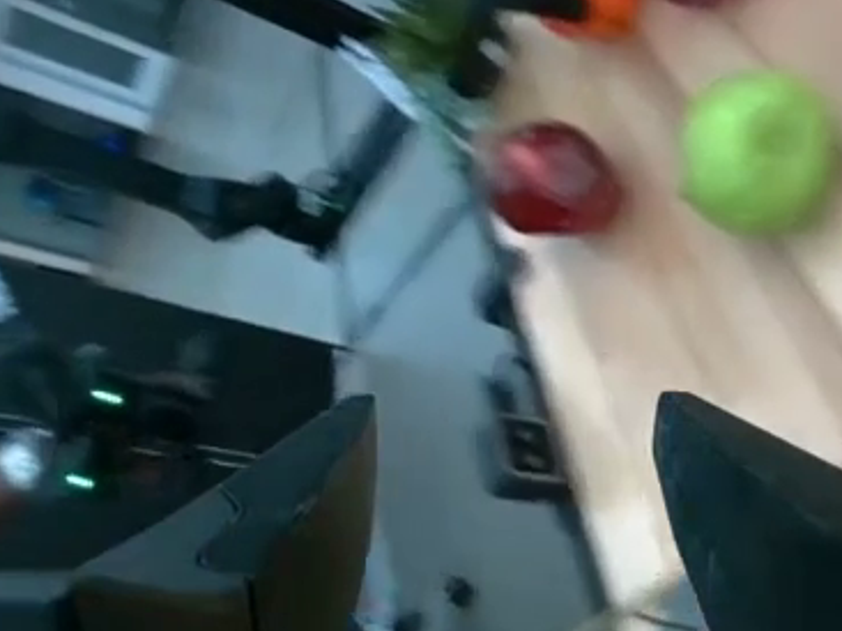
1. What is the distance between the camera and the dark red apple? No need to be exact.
It's roughly 0.45 metres from the lens.
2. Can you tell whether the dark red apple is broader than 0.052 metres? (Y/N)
Y
